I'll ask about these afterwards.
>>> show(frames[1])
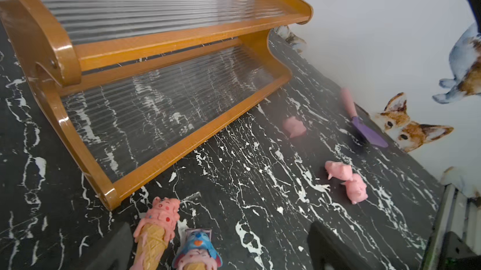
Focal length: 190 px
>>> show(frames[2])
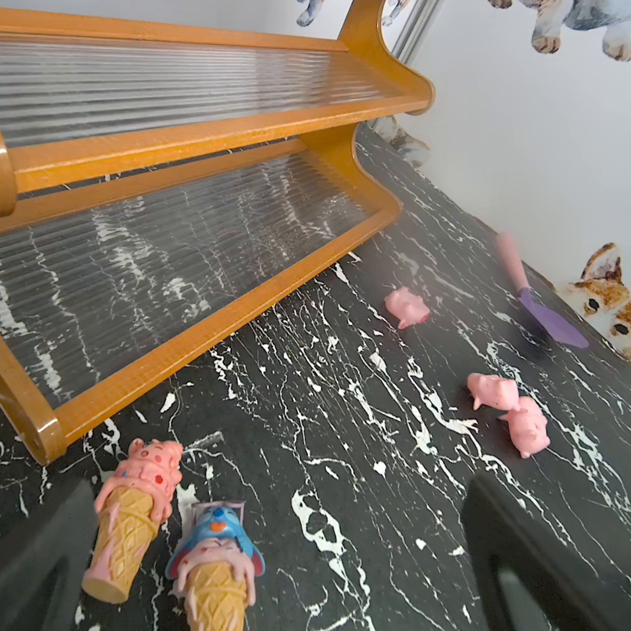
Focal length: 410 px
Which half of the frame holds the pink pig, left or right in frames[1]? right
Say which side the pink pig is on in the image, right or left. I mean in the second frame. right
